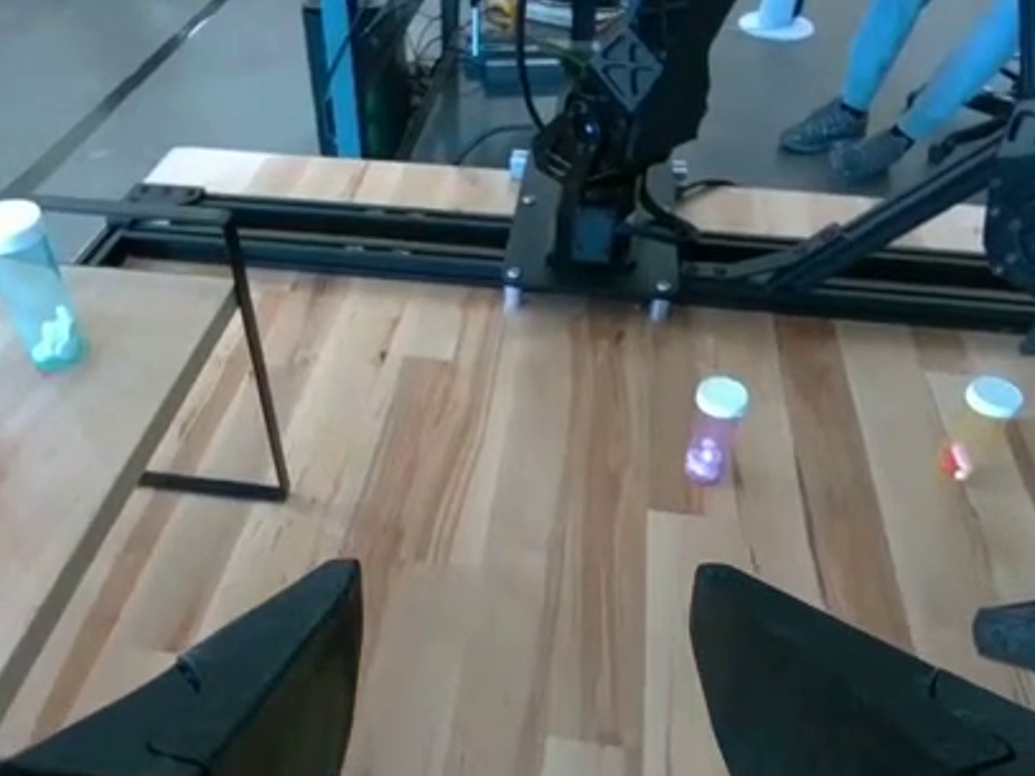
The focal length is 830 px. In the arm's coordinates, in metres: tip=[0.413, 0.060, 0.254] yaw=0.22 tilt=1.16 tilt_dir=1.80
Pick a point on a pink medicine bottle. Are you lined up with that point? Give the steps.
Pink medicine bottle: pixel (720, 393)
Spot straight below the gripper: below the picture
Gap right in the picture: about 0.121 m
Gap up in the picture: about 0.283 m
Picture right, in the arm's axes = (cos(yaw), sin(yaw)) = (cos(0.22), sin(0.22)) = (0.976, 0.218)
Picture up, in the arm's axes = (-sin(yaw), cos(yaw)) = (-0.218, 0.976)
Move = gap right * picture right + gap up * picture up = 0.121 * (0.976, 0.218) + 0.283 * (-0.218, 0.976) = (0.056, 0.303) m
Goal = tip + move = (0.413, 0.060) + (0.056, 0.303) = (0.469, 0.363) m
Distance to move = sqrt(0.056^2 + 0.303^2) = 0.308 m
Lined up (within 0.02 m)? 0.308 >= 0.02, so no
